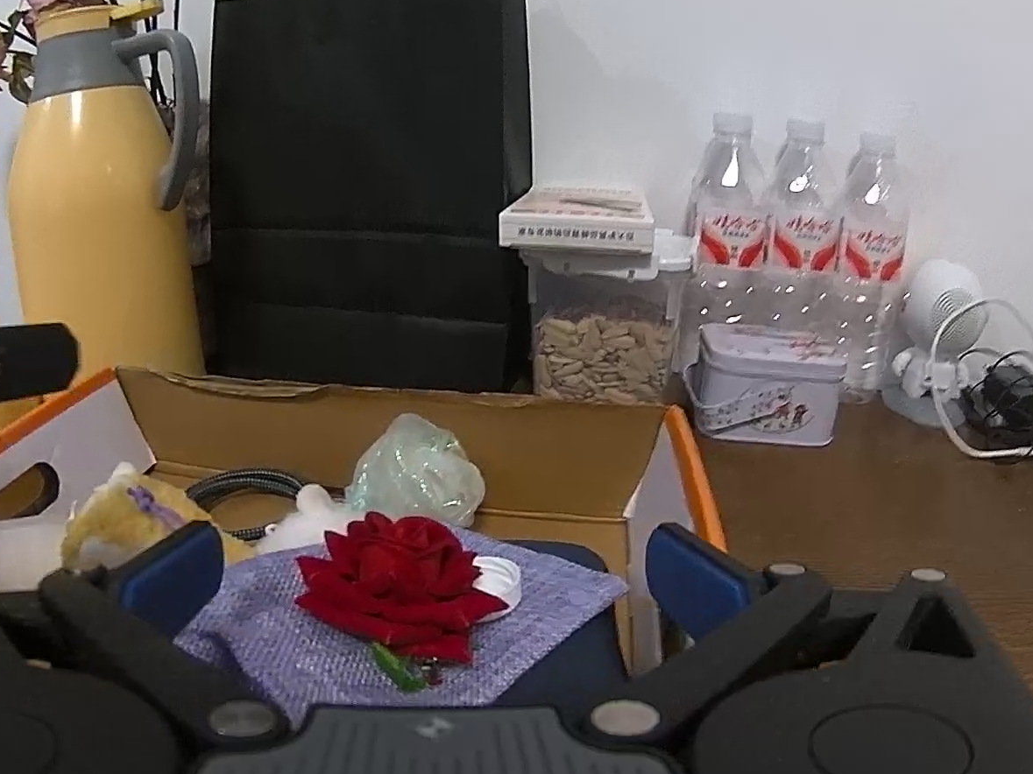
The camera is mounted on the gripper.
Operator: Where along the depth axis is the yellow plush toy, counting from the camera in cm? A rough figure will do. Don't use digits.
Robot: Nineteen centimetres.
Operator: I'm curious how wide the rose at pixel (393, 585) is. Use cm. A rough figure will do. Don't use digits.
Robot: Five centimetres.
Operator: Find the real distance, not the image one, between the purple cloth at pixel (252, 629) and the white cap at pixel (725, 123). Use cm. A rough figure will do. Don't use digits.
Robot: Forty-seven centimetres.
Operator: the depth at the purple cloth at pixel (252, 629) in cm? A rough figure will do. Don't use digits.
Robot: Sixteen centimetres.
